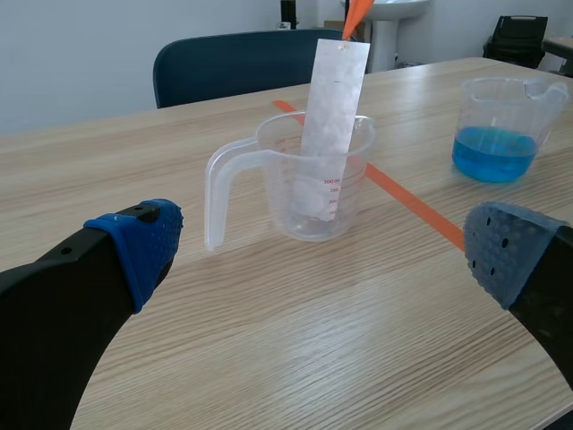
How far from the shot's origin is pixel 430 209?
13.29 inches

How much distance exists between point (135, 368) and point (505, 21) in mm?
2744

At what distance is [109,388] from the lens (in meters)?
0.203

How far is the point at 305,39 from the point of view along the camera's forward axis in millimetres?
748

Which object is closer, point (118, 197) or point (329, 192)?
point (329, 192)

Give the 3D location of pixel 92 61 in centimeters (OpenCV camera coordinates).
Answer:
(-65.3, -53.2, 115.6)

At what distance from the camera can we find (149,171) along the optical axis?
16.25 inches

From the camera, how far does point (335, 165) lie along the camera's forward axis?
245mm

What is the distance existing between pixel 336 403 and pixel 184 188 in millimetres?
270

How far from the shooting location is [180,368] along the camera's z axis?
212mm

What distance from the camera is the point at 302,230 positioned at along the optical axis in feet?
0.963

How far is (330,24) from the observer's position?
2.685 meters

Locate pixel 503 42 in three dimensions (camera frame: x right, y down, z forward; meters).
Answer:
(1.351, -1.130, 2.198)

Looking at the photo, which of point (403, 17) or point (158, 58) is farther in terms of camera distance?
point (403, 17)

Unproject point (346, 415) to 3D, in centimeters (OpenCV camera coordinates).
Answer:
(3.0, 10.4, 18.8)

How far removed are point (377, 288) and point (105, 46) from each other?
51.60 inches

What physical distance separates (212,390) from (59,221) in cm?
24.4

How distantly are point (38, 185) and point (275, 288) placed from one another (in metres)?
0.317

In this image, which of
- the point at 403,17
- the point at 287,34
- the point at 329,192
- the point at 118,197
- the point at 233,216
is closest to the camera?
the point at 329,192

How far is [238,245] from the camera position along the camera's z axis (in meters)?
0.302

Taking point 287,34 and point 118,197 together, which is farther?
point 287,34

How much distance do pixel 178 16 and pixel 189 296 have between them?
1.442 metres

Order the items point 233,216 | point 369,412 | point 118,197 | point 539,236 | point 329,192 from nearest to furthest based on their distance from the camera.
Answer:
1. point 539,236
2. point 369,412
3. point 329,192
4. point 233,216
5. point 118,197
